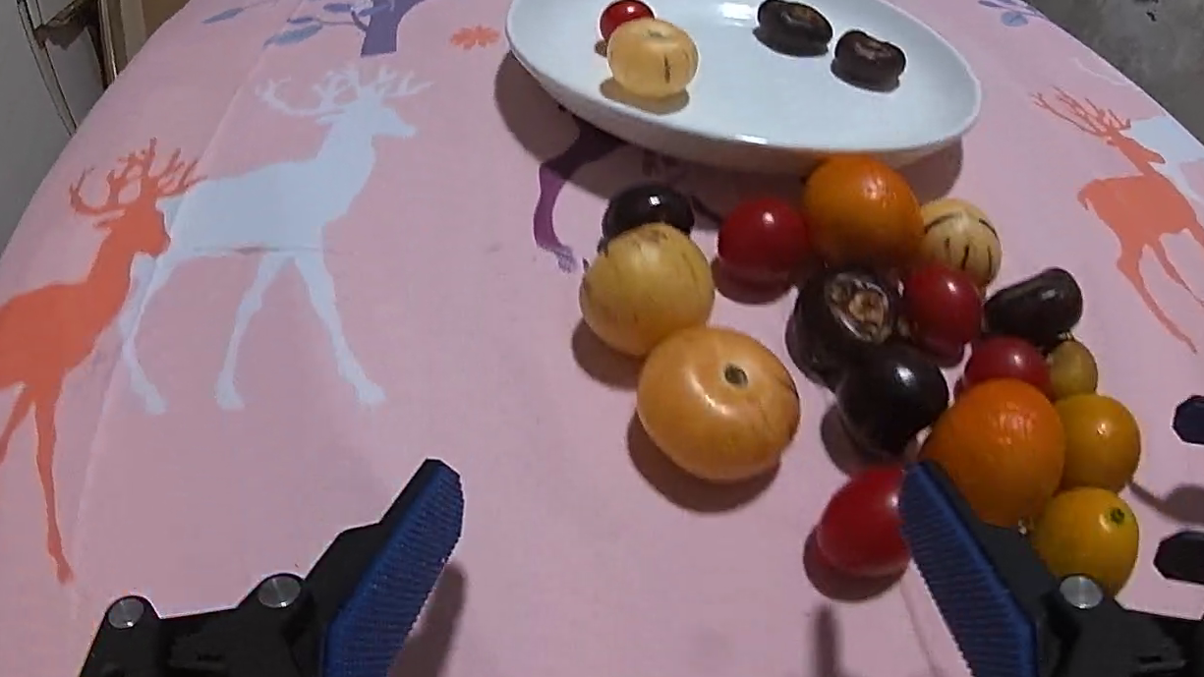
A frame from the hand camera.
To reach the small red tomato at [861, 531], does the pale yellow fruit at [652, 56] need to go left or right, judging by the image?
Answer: Right.
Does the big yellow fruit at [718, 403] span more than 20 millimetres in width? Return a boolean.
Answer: True
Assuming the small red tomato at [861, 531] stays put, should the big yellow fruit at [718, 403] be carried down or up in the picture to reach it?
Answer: Down.
